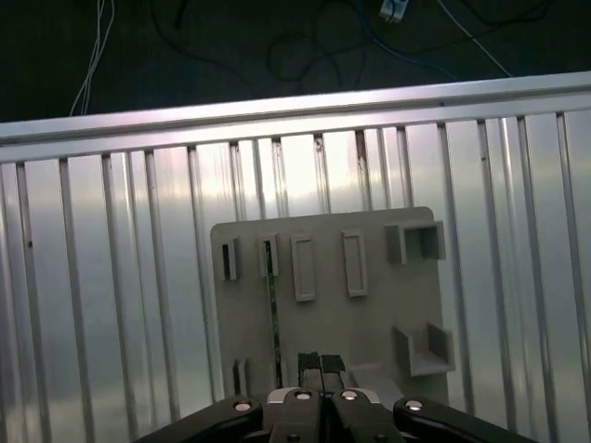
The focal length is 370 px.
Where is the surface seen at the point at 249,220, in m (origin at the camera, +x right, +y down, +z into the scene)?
(-0.043, -0.001, 0.343)

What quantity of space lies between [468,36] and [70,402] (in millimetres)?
1386

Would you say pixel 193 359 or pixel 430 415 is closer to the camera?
pixel 430 415

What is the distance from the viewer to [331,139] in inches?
13.74

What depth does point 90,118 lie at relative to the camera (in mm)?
340

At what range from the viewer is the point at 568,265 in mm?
353

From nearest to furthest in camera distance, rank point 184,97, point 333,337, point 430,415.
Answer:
1. point 430,415
2. point 333,337
3. point 184,97

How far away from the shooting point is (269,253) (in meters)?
0.32

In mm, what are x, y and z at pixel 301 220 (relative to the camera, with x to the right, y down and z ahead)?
(5, -1, 337)

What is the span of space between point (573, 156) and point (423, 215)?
16.4 cm

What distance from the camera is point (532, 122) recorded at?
0.35 m

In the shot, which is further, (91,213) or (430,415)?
(91,213)

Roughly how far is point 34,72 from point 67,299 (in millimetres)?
1149

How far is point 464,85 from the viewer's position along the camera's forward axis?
0.35m

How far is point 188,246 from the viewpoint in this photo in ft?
1.12

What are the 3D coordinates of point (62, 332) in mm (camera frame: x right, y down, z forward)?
(-215, 103, 334)

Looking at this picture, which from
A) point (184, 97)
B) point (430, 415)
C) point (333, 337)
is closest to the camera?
point (430, 415)

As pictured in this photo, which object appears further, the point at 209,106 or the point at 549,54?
the point at 549,54

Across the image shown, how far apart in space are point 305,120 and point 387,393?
0.805 ft

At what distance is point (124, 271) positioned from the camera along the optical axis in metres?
0.34

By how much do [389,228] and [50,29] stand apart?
1.34 metres

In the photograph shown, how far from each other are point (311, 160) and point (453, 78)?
3.457 ft

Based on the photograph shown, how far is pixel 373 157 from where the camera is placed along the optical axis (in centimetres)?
35.0
